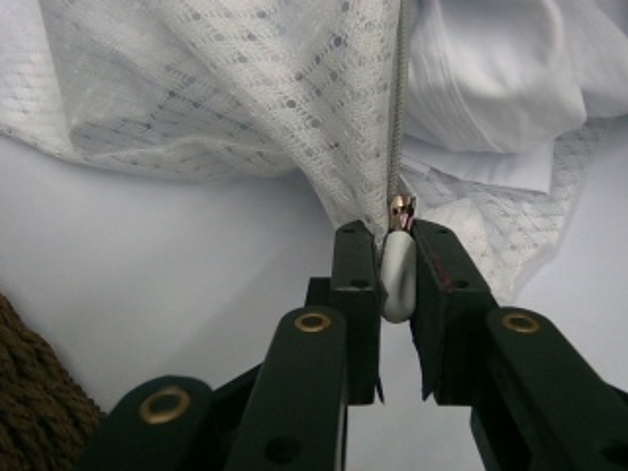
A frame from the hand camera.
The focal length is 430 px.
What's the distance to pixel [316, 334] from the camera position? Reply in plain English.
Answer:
It's 63 mm away.
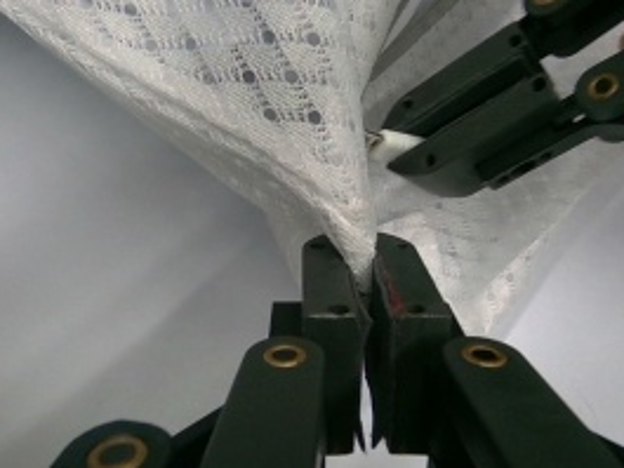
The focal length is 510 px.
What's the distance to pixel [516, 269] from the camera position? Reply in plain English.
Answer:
It's 161 mm away.
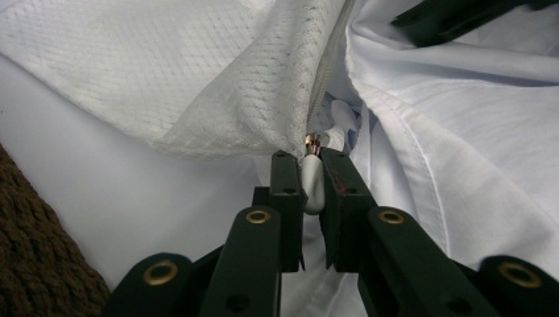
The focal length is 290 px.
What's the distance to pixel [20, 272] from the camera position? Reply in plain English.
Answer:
It's 108 mm away.
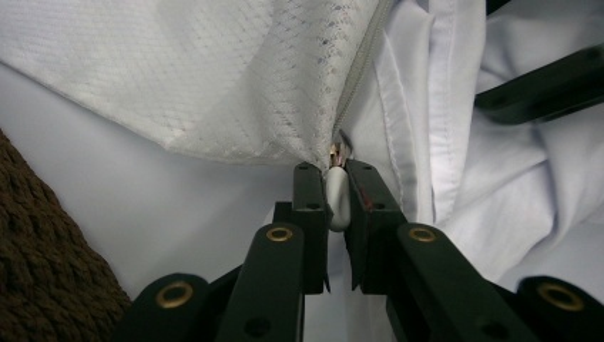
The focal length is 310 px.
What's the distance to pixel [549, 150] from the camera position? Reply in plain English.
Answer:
It's 147 mm away.
